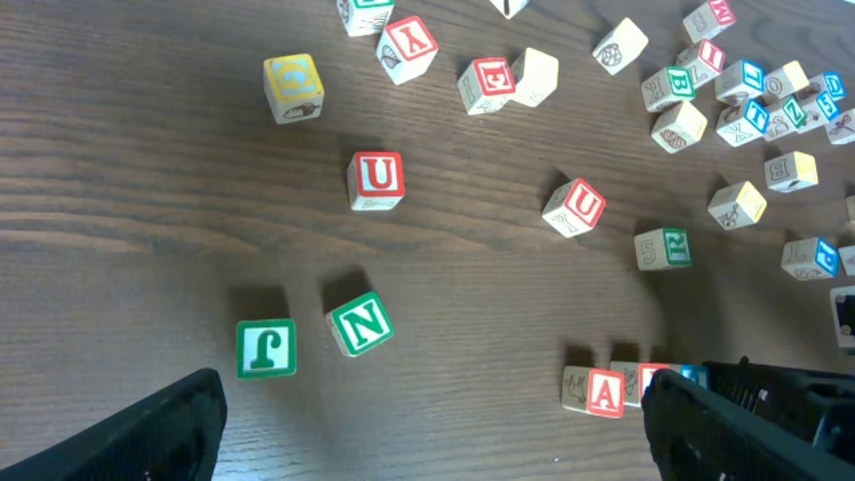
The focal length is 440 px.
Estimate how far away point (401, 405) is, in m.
0.280
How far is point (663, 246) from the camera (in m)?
0.346
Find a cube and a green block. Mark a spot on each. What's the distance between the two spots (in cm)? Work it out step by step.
Cube: pixel (621, 46), depth ≈ 38.1 cm
Green block: pixel (361, 322), depth ≈ 25.2 cm
Difference in the image plane ≈ 30.4 cm
Depth difference = 38.1 - 25.2 = 12.9 cm
Total distance = √(difference in the image plane² + depth difference²) = √(30.4² + 12.9²) = 33.0 cm
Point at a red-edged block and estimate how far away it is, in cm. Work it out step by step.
Pixel: (607, 385)
Edge pixels: (604, 416), (607, 372)
Span in the image = √((607 - 604)² + (416 - 372)²) = 44 px
Physical span ≈ 2.9 cm
Distance = focal length · physical span / span in the image = 440 · 2.9 / 44 = 29.0 cm
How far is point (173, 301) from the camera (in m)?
0.249
